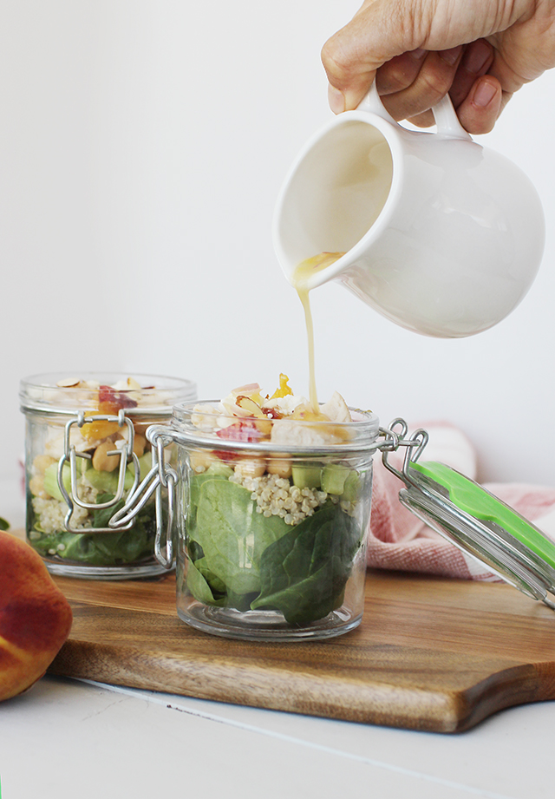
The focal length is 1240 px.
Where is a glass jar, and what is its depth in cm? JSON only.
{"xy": [271, 522], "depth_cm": 51.8}
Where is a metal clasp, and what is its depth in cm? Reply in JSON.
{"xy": [146, 491], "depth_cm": 57.2}
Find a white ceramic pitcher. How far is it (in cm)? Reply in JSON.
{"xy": [414, 220], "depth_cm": 51.2}
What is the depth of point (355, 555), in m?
0.545
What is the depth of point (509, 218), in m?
0.529
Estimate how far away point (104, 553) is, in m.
0.620
